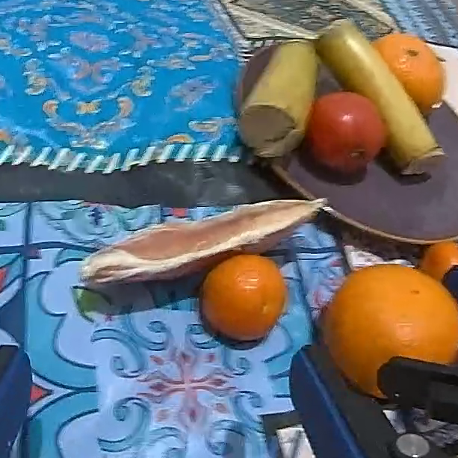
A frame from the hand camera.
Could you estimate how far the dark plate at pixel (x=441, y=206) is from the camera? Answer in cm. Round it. 26
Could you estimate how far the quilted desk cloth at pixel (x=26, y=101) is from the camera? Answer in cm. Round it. 26
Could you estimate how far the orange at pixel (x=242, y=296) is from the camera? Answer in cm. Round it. 18
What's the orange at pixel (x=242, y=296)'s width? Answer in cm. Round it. 4
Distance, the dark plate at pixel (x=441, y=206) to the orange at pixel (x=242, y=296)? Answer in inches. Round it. 7
